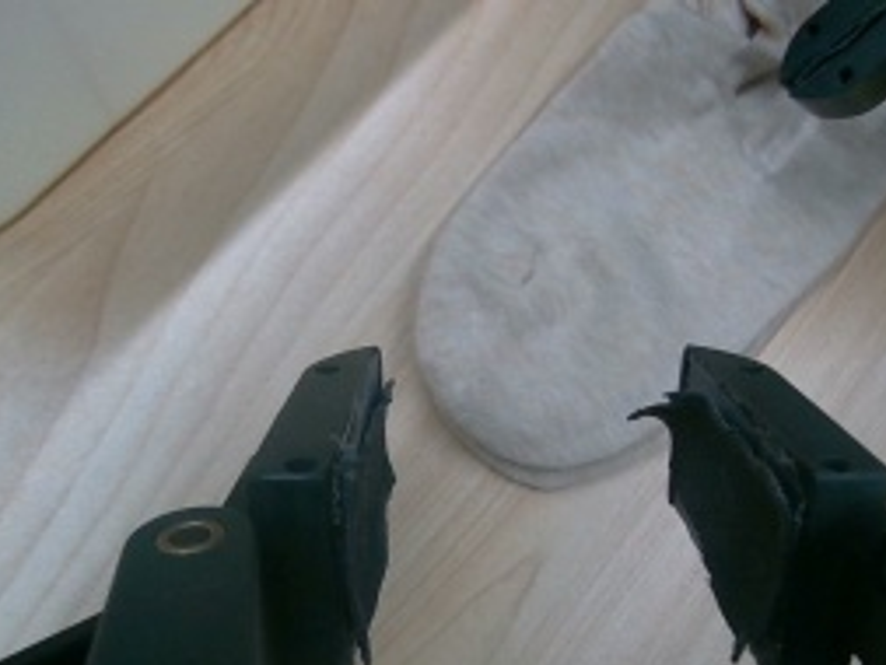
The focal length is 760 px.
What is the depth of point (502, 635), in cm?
17.6
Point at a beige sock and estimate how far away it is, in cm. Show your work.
Position in the image: (674, 201)
Edges: (540, 113), (773, 325)
Size in pixels = sqrt((773 - 540)^2 + (325 - 113)^2) = 315 px
True size ≈ 8.4 cm
Depth = focal length * true size / size in pixels = 760 * 8.4 / 315 = 20.3 cm
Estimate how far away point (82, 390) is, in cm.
17.8
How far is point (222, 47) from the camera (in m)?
0.200
